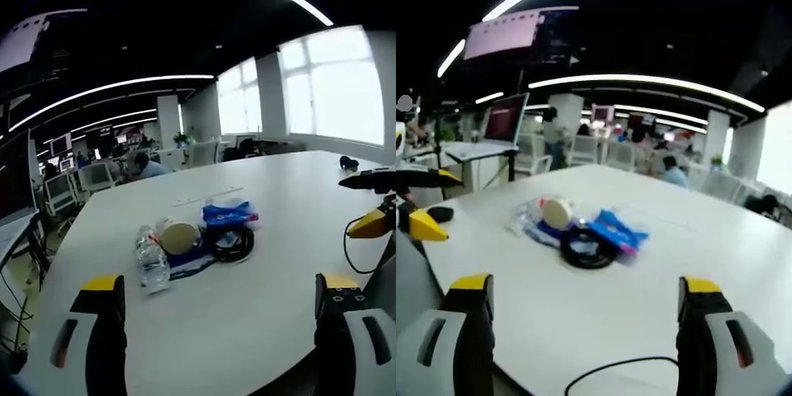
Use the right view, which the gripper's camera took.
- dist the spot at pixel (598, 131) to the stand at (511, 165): 3133 mm
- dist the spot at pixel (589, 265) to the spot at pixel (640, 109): 6057 mm
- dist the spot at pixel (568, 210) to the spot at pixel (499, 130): 619 mm
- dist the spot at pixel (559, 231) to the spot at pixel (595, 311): 208 mm
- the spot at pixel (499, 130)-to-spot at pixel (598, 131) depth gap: 2936 mm
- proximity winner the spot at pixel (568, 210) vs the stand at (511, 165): the spot at pixel (568, 210)
